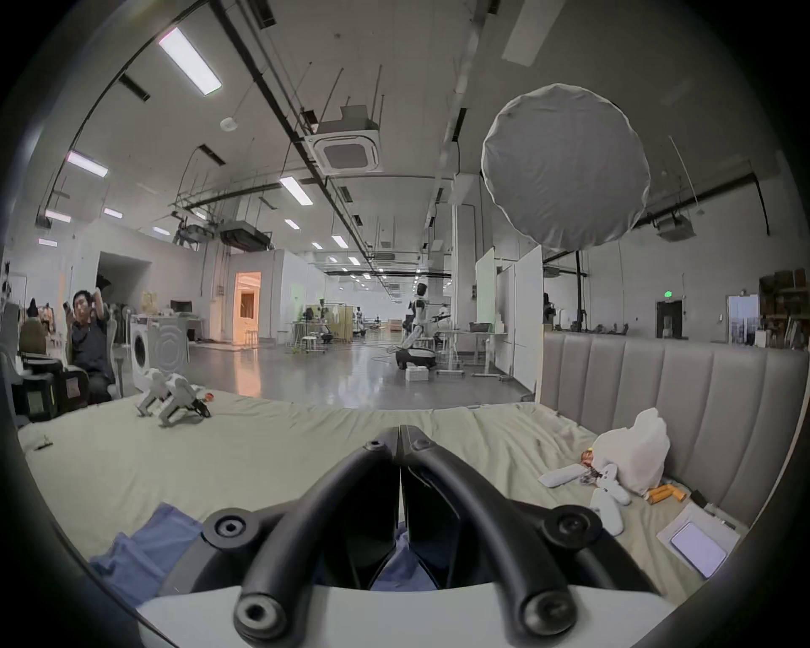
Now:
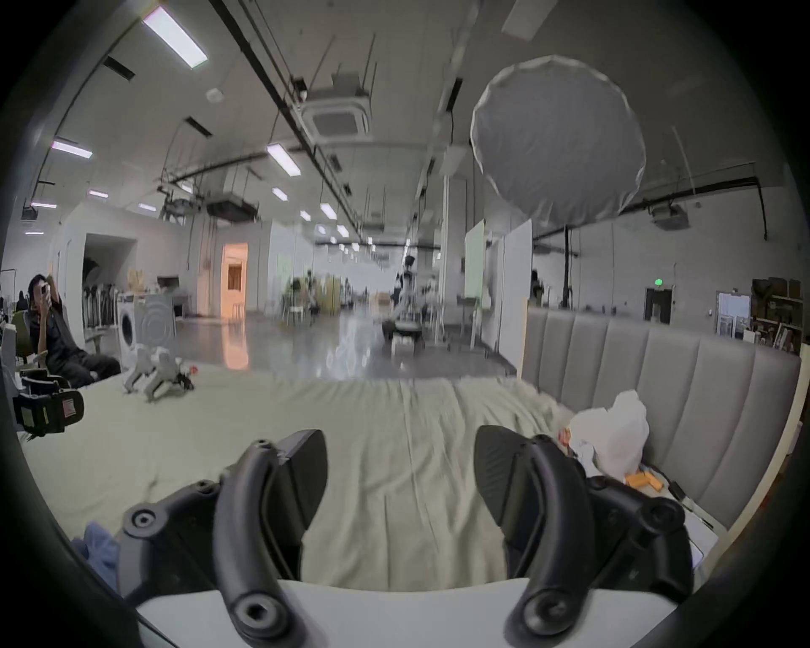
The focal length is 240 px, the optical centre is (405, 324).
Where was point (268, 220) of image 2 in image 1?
[280, 249]
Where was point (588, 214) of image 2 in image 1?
[598, 238]
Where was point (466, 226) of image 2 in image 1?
[476, 252]
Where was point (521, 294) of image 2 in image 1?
[536, 319]
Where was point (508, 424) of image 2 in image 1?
[531, 450]
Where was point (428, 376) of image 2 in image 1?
[447, 405]
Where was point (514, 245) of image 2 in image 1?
[524, 270]
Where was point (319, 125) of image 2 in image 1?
[330, 156]
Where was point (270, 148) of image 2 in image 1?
[282, 179]
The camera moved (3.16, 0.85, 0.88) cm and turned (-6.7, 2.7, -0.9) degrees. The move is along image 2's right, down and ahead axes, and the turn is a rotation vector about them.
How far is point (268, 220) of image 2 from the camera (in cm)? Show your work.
Match in image 1: (280, 249)
Lens distortion: too large to triangulate
Depth ≈ 609.2 cm
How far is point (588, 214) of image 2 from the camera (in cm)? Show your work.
Match in image 1: (598, 238)
Lens distortion: too large to triangulate
Depth ≈ 85.6 cm
